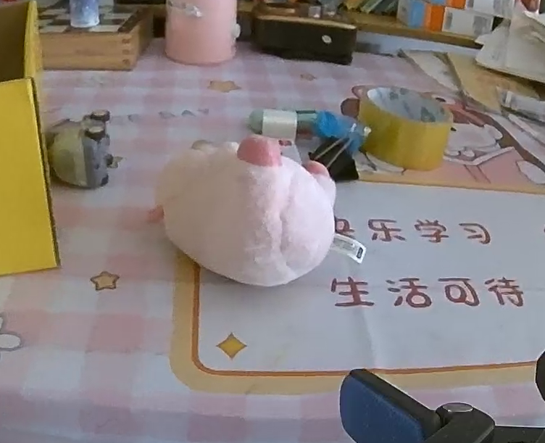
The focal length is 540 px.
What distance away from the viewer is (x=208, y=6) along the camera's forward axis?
57.5 centimetres

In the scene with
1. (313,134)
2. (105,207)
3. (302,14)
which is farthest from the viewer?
(302,14)

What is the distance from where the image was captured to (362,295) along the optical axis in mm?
311

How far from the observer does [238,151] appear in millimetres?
261

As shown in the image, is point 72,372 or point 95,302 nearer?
point 72,372

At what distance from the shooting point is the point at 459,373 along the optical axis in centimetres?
27.0

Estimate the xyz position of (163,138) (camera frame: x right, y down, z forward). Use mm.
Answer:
(-90, -70, 445)

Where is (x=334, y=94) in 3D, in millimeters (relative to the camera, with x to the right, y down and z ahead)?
(70, -136, 576)

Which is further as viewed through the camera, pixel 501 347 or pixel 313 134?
pixel 313 134

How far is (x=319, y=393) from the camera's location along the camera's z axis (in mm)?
249

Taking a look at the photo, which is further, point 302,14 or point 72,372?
point 302,14

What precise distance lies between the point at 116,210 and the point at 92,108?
0.591ft

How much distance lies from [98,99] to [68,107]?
0.105 feet

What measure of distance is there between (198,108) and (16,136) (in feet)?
0.906

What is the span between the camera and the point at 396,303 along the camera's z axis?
1.015 feet

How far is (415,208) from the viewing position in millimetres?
399

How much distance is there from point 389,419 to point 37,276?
23.9 centimetres

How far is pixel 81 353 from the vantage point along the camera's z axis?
24.9 centimetres

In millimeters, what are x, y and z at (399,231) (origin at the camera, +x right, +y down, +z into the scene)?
(89, 6, 371)

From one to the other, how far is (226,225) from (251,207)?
1.6 centimetres

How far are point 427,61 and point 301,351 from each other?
1.877ft

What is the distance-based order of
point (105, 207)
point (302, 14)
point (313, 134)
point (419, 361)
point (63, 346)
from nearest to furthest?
1. point (63, 346)
2. point (419, 361)
3. point (105, 207)
4. point (313, 134)
5. point (302, 14)

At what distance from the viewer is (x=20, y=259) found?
283 millimetres
